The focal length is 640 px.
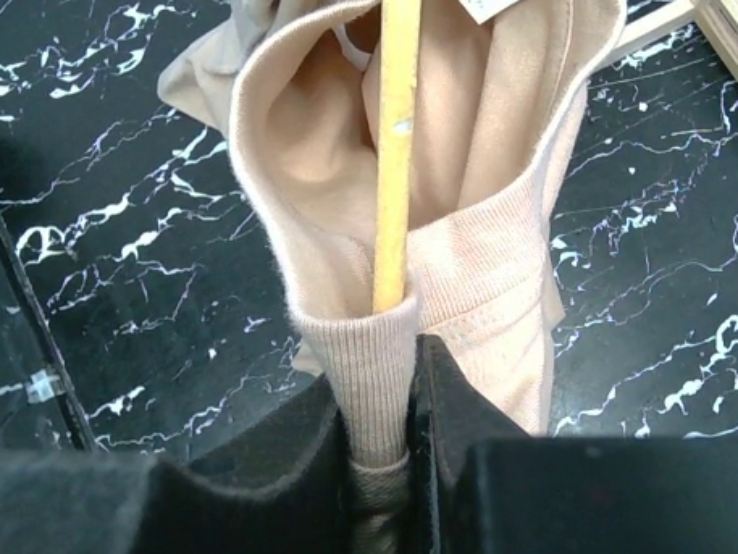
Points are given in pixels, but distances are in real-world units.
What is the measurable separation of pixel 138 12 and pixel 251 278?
233mm

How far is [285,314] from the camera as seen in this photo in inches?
17.54

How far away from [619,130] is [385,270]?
0.38 metres

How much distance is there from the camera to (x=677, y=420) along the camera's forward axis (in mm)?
395

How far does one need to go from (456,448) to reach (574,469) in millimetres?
51

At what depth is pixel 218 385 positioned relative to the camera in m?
0.44

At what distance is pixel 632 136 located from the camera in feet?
1.42

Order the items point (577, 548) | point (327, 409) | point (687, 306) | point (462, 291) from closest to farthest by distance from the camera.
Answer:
point (577, 548) → point (327, 409) → point (462, 291) → point (687, 306)

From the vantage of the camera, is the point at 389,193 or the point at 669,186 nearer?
the point at 389,193

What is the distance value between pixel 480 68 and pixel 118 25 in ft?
1.37

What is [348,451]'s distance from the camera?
4.06 inches

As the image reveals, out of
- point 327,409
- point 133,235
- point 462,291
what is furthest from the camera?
point 133,235

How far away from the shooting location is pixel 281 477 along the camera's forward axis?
0.07 meters

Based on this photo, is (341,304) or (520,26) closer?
(341,304)

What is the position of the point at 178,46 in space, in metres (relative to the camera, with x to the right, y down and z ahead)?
(-0.144, -0.175, 0.494)

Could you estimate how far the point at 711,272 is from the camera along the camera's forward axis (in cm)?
40.8

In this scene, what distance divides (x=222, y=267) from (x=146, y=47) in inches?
7.29

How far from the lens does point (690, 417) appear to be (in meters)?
0.39

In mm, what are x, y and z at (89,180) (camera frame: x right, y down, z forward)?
(-204, -71, 484)

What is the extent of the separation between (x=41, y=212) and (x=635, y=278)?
0.43 m

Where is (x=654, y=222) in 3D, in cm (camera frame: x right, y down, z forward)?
(19.6, -3.8, 41.9)

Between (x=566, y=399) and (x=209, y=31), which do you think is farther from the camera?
(x=209, y=31)

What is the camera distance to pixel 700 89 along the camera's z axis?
1.414 ft
